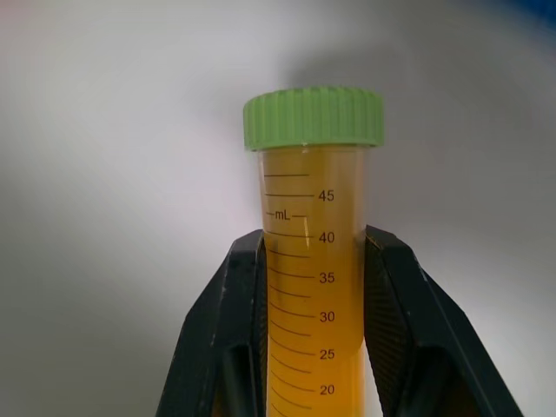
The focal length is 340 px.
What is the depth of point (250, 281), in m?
0.070
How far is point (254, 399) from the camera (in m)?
0.064
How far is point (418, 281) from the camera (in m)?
0.068
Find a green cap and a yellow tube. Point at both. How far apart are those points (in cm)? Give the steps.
Green cap: pixel (314, 115), depth ≈ 7.2 cm
Yellow tube: pixel (311, 184), depth ≈ 7.7 cm
Gap across the image ≈ 1.4 cm
Depth gap = 7.7 − 7.2 = 0.5 cm
Distance = √(gap across the image² + depth gap²) = √(1.4² + 0.5²) = 1.5 cm
